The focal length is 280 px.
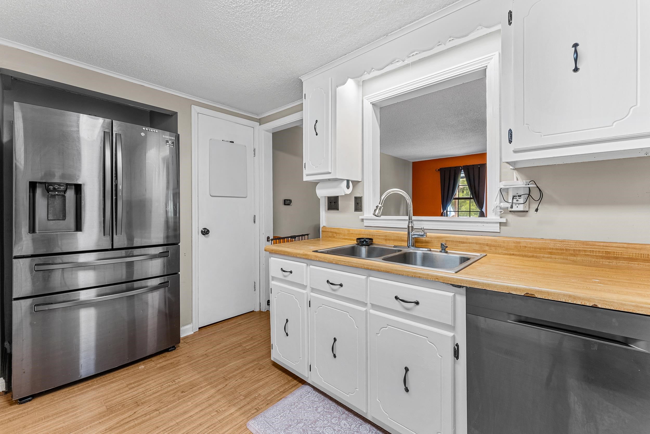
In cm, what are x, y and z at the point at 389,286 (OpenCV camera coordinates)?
(31, 34, 133)

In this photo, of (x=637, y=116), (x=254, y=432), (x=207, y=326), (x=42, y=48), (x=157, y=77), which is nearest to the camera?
(x=637, y=116)

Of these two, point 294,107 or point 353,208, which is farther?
point 294,107

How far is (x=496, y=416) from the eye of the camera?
1044mm

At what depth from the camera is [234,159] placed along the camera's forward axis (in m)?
3.02

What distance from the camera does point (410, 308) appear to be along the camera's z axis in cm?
125

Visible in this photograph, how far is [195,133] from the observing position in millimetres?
2736

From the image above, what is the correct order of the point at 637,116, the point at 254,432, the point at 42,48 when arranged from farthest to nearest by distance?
the point at 42,48 > the point at 254,432 > the point at 637,116

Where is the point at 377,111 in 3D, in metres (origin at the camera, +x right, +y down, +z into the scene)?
(0.42, -0.84, 2.19)

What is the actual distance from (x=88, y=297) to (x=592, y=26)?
3.08 m

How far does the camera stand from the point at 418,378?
1.23 m

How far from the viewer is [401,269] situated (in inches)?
49.4

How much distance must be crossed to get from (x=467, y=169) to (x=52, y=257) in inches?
105

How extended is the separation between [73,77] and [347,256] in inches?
96.9

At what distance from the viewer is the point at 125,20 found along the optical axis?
164 centimetres

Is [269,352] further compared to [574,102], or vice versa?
[269,352]

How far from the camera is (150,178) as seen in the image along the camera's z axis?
219 centimetres

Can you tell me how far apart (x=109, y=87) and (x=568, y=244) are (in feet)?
10.9

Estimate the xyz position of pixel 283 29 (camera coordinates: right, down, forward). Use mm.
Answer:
(-258, -1175, 1725)

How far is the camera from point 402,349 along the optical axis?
4.21 ft

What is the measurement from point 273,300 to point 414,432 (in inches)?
44.6

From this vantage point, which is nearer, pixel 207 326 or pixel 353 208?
pixel 353 208

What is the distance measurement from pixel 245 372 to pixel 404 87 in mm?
2344
